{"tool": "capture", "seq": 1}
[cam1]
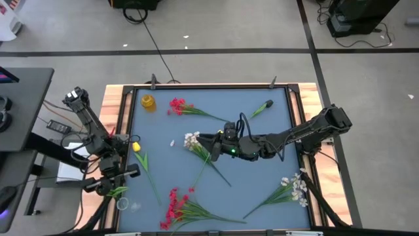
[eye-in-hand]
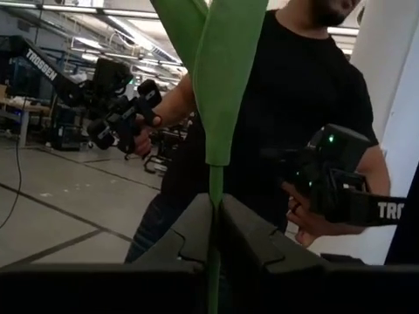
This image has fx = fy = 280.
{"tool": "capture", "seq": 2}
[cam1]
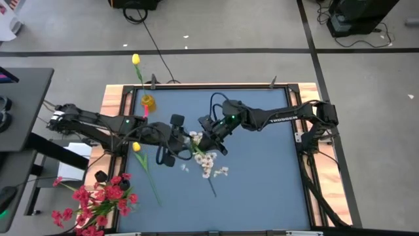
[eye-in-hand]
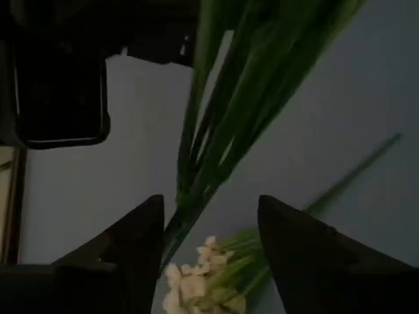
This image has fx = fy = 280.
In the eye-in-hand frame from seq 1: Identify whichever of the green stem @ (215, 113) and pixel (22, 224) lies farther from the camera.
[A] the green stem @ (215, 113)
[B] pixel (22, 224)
B
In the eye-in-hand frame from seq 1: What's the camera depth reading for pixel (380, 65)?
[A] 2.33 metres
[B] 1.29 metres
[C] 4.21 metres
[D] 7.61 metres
A
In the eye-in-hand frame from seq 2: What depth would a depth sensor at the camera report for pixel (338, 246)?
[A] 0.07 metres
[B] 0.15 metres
A
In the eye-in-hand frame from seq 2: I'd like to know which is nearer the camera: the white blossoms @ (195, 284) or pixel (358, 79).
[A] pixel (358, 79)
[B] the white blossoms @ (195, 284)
B
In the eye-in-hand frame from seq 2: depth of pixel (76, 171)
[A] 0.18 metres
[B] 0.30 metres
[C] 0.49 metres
C
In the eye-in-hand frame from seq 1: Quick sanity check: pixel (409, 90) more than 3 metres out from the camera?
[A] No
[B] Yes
A
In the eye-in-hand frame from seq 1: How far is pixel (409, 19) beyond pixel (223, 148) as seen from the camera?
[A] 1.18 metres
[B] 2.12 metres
B
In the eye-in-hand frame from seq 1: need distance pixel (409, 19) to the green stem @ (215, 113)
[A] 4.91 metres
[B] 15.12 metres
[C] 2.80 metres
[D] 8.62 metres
C
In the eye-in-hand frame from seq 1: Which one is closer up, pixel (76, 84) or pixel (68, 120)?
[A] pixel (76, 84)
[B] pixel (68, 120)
A
